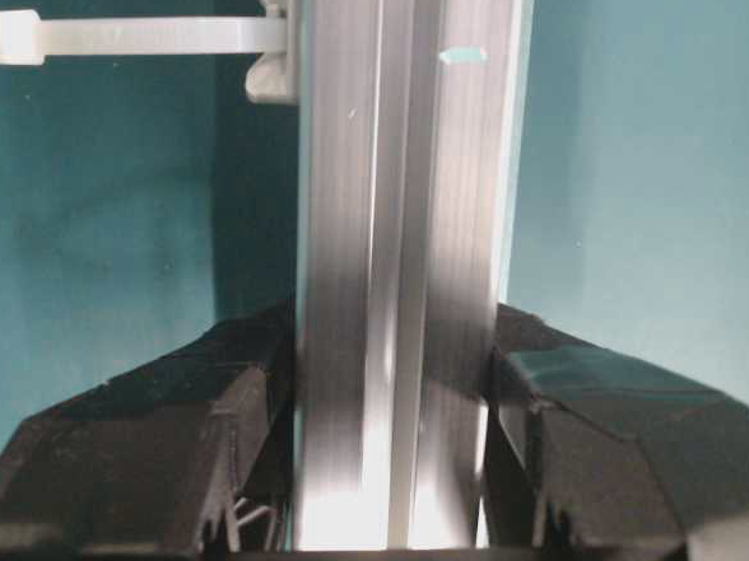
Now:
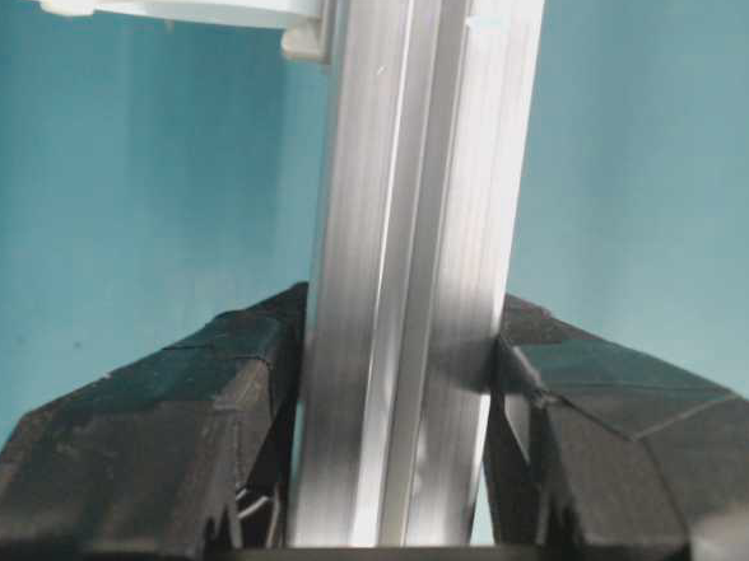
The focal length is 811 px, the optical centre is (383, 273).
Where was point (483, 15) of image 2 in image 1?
moved
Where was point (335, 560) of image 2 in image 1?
on the gripper
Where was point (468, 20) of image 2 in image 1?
moved
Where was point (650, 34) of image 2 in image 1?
out of view
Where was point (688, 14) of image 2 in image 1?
out of view
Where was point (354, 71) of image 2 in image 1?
moved
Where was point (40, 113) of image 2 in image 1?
out of view
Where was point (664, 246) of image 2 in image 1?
out of view
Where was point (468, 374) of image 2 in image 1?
moved
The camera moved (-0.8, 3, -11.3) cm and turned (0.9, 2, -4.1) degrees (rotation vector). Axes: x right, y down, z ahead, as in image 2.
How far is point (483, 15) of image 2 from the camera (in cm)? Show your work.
Match in image 1: it moved, so can't triangulate
Estimated depth ≈ 11.7 cm
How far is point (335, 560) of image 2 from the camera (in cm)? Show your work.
Match in image 1: it moves with the camera, so can't triangulate
Estimated depth ≈ 7.2 cm
